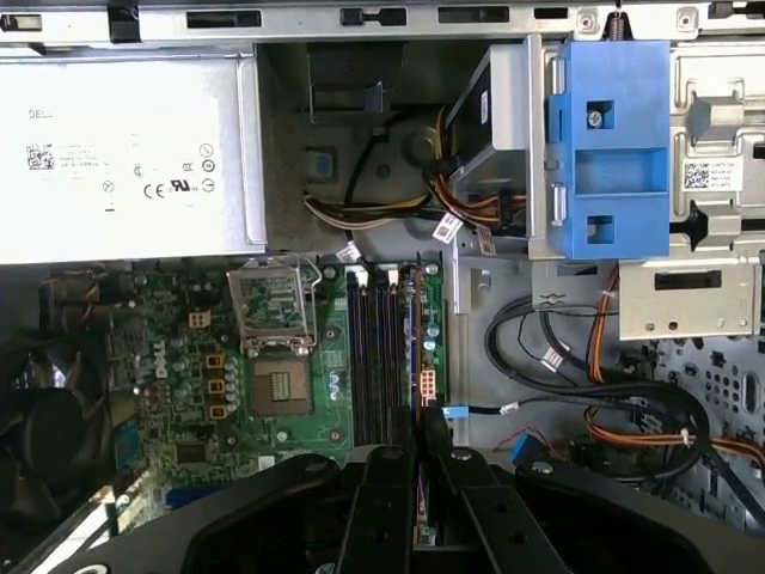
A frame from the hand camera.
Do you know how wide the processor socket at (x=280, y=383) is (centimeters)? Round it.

4cm wide.

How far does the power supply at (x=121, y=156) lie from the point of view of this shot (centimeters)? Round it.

Looks like 18cm.

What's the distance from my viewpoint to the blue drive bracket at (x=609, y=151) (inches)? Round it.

It's roughly 7in from the lens.

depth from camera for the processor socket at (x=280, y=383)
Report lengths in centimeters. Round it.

34cm, roughly.

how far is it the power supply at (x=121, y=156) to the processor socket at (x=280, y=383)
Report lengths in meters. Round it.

About 0.20m.

